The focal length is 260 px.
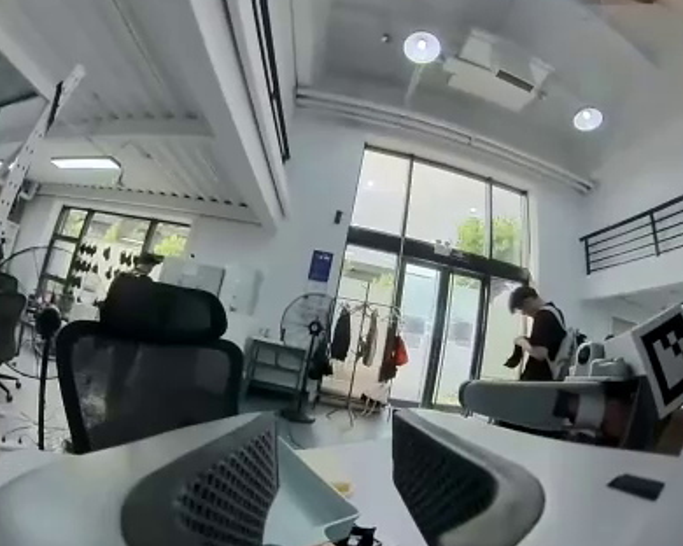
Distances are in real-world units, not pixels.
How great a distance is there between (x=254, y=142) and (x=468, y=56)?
3.179 metres

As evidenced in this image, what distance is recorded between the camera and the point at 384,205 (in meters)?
4.059

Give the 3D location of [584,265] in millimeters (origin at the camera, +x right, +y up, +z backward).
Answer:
(4330, 168, -3747)

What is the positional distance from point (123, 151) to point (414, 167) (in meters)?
4.226

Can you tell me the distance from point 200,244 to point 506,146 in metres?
4.988

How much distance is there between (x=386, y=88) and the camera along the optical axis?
386.7 cm

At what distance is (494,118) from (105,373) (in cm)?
546.9

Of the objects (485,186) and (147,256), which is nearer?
(147,256)

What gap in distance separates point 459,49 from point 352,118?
6.253ft

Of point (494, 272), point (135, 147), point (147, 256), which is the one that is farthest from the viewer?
point (494, 272)

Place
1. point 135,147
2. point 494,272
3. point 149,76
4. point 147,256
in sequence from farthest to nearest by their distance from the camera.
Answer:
point 494,272 > point 147,256 > point 135,147 > point 149,76

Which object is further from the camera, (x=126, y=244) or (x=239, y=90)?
(x=126, y=244)

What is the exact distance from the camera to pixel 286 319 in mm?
3208

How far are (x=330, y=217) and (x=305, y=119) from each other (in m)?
1.828

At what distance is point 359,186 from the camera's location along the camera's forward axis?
4083mm

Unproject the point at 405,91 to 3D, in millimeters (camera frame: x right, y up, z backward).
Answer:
(1061, 3036, -3873)

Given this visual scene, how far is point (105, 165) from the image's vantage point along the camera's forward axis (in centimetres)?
202.0

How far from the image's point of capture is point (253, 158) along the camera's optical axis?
7.060 feet

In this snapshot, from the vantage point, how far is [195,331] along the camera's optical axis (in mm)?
655

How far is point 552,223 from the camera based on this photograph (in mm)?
3905

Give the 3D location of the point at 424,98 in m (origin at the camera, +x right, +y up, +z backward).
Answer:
(1.366, 2.889, -3.825)

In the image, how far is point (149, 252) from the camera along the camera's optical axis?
3.426 m

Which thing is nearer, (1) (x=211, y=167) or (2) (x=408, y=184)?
(1) (x=211, y=167)
